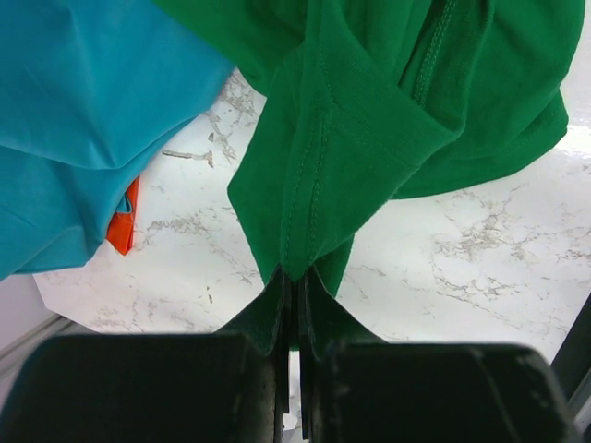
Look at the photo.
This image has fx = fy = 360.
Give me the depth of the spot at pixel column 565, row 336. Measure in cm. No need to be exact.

26

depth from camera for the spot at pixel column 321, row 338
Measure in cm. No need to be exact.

7

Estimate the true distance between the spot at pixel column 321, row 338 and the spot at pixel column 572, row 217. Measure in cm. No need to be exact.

23

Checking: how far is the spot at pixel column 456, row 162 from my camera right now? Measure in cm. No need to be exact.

22

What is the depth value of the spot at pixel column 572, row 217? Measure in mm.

228

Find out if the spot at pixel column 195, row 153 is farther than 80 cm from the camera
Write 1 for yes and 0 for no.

0

